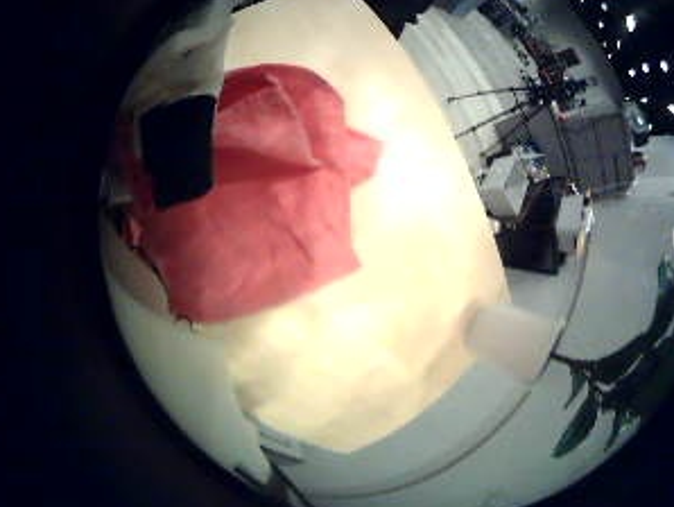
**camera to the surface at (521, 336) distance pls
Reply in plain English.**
The surface at (521, 336) is at a depth of 201 mm.

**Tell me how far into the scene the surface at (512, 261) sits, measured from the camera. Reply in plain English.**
The surface at (512, 261) appears at a camera distance of 811 mm.

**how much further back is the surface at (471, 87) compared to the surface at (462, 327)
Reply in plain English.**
The camera's distance to the surface at (471, 87) is greater than its distance to the surface at (462, 327) by 485 mm.

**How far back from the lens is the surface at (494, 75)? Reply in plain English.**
The surface at (494, 75) appears at a camera distance of 786 mm.

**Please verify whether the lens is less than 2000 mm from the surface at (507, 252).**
yes

